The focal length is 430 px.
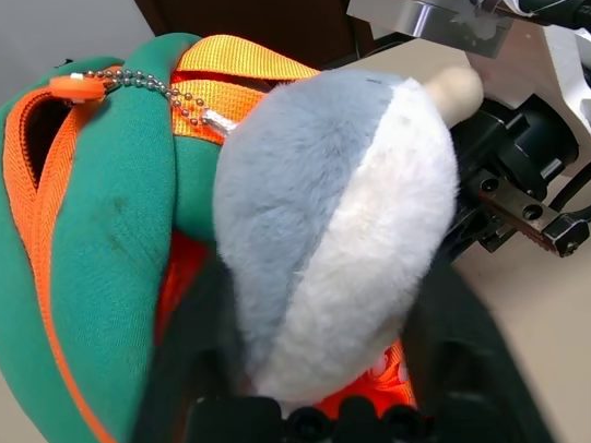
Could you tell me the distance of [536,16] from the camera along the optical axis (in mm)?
111

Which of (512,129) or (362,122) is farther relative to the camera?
(512,129)

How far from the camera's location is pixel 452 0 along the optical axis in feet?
0.398

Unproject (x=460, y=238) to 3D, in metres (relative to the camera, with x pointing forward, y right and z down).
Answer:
(0.183, 0.070, 0.007)

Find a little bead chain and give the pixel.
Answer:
(143, 85)

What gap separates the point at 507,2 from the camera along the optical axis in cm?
11.5

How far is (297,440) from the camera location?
0.061 meters

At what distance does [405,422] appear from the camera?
0.064 m

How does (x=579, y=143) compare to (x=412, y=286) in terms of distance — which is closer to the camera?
(x=412, y=286)

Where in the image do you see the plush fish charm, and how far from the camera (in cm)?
(341, 224), 9.1 cm

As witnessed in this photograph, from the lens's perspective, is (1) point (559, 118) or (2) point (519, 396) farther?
(1) point (559, 118)

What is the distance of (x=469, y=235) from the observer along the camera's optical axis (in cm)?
18.3

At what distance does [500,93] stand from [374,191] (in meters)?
0.101

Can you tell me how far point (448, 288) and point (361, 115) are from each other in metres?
0.042

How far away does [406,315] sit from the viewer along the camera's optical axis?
0.097 metres

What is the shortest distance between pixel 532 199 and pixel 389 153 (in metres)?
0.080

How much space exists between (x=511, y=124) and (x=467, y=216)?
0.124 ft

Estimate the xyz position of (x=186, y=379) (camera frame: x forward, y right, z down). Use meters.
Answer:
(0.072, -0.018, 0.027)

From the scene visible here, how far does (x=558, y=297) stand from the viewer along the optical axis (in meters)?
0.279
